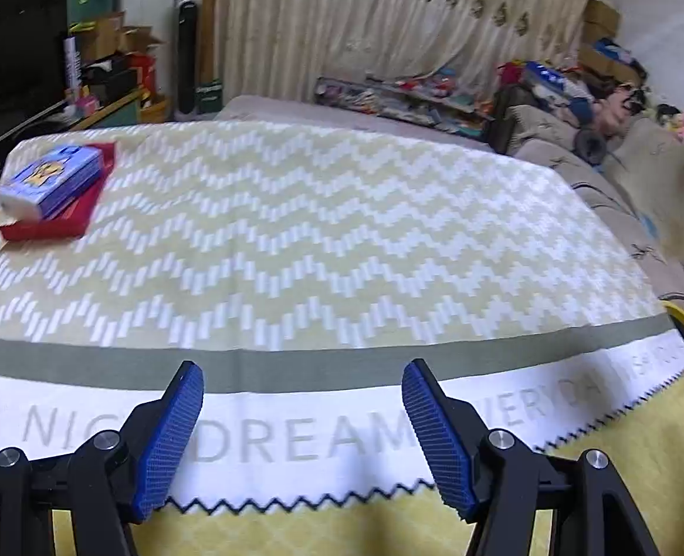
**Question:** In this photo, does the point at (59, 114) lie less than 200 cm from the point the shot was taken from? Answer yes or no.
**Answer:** yes

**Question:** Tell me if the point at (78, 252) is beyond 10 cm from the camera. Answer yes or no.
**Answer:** yes

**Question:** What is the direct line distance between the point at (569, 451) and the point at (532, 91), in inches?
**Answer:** roughly 98.3 in

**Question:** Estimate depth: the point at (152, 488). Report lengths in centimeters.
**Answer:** roughly 6.2 cm

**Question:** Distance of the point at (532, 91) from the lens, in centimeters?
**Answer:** roughly 192.6 cm

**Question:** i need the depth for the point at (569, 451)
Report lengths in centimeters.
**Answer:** roughly 15.3 cm

